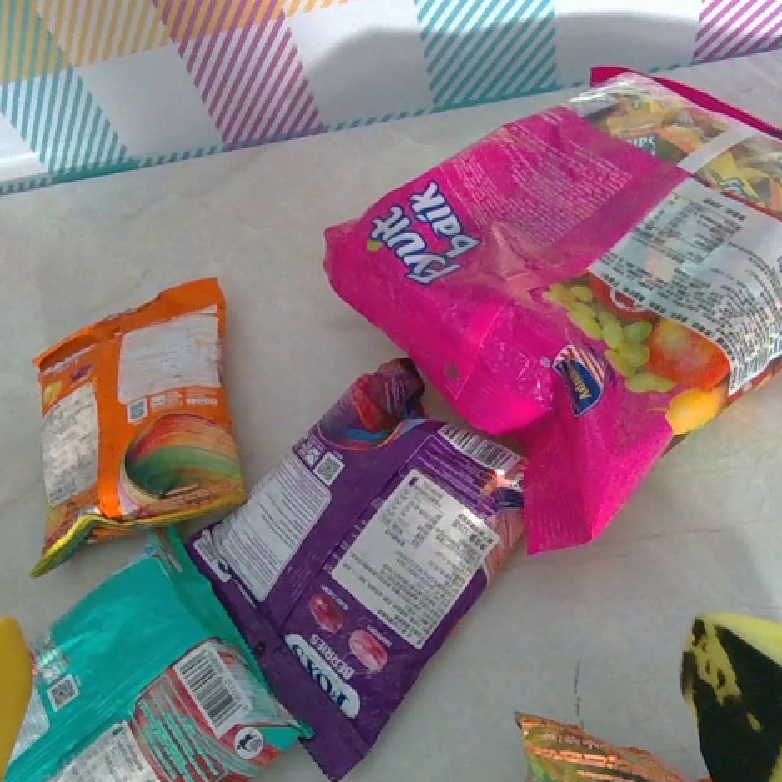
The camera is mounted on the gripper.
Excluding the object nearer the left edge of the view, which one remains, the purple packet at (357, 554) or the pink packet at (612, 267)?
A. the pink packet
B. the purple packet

A

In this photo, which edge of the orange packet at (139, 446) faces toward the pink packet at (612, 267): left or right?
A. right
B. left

A

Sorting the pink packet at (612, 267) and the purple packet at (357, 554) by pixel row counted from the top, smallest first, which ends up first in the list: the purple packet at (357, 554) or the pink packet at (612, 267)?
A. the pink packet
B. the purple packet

A

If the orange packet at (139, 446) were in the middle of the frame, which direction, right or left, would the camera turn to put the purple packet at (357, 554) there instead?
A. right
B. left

A

